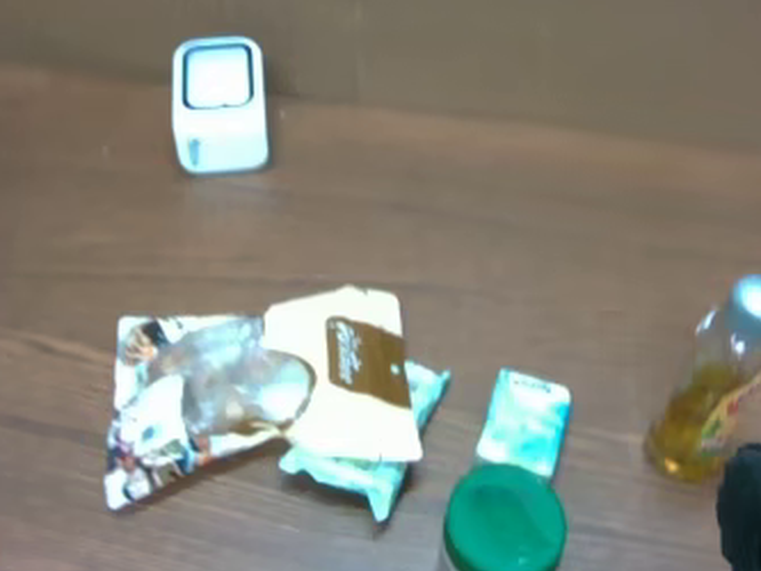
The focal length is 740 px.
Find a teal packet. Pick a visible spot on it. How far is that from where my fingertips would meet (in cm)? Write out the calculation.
Where the fingertips would meet: at (364, 478), depth ≈ 9.5 cm
Teal packet: at (522, 437), depth ≈ 49.9 cm
Forward = object depth − fingertip depth = 49.9 − 9.5 = 40.4 cm
Right of the fingertips ≈ 10.5 cm
Down from the fingertips ≈ 12.1 cm
Distance = √(forward² + right² + down²) = √(40.4² + 10.5² + 12.1²) = 43.5 cm
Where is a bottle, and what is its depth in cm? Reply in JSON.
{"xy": [741, 332], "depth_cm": 41.3}
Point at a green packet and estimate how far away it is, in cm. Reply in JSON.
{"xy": [364, 476], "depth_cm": 47.4}
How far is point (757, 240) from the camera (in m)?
0.675
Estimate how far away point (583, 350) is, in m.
0.585
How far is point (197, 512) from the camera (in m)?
0.492
